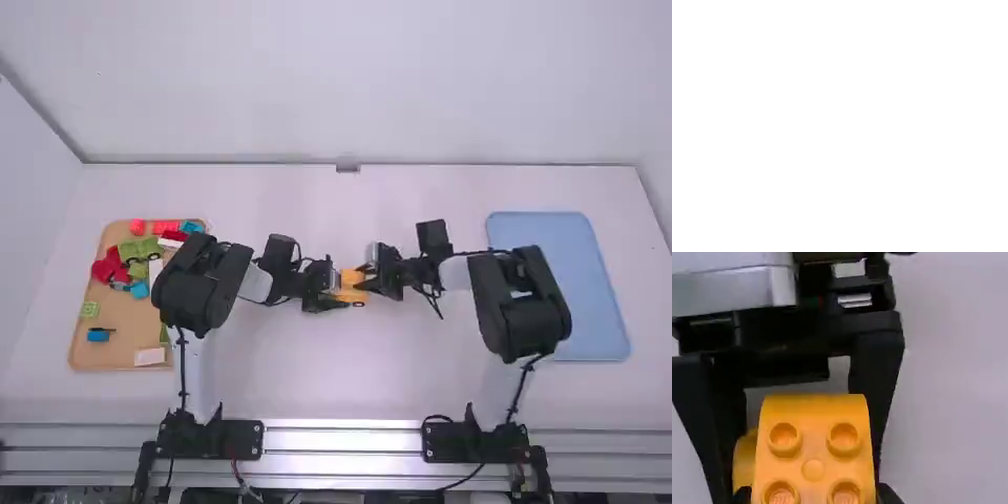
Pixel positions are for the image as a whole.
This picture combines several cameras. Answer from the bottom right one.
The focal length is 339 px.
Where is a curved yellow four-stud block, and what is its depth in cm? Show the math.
Position in the image: (814, 491)
Endpoints: (751, 493), (875, 486)
Size in pixels = sqrt((875 - 751)^2 + (493 - 486)^2) = 124 px
Actual size: about 3.1 cm
Distance = focal length * actual size / size in pixels = 339 * 3.1 / 124 = 8.5 cm
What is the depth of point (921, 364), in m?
0.230
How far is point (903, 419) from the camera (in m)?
0.201
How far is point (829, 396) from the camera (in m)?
0.106
